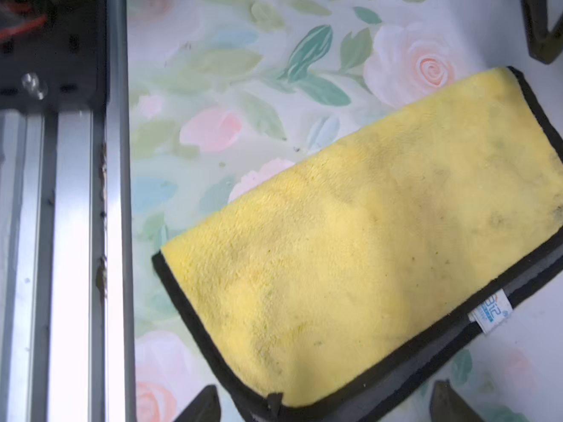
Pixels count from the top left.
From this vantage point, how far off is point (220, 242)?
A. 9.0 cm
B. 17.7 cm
B.
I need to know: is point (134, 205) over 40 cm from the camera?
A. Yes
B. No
B.
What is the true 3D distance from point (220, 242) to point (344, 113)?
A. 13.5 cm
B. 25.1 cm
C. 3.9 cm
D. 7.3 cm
A.
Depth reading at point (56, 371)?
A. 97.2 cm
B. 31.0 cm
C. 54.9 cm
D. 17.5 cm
D.
